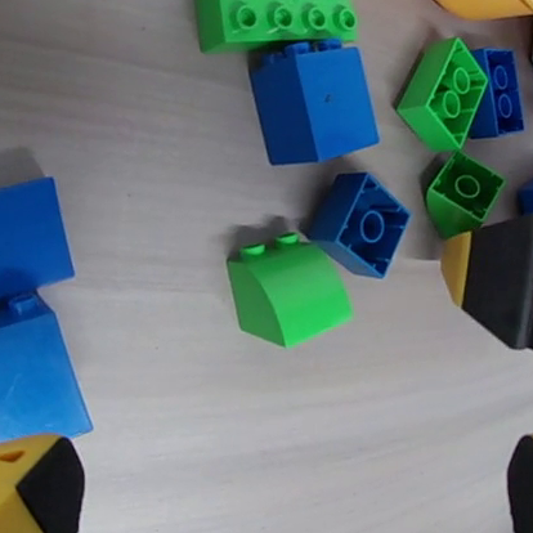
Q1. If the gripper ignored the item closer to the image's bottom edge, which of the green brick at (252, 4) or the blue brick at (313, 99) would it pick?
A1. the green brick

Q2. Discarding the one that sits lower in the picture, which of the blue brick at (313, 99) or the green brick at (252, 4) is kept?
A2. the green brick

